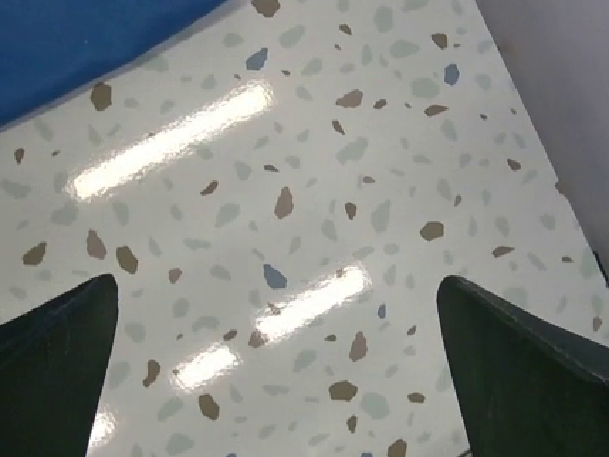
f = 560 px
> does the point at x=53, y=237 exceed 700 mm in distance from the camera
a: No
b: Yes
a
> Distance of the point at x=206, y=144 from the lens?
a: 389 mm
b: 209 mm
a
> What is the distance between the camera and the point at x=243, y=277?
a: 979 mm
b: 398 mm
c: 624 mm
b
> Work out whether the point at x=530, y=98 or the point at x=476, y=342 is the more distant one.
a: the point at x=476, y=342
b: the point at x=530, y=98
b
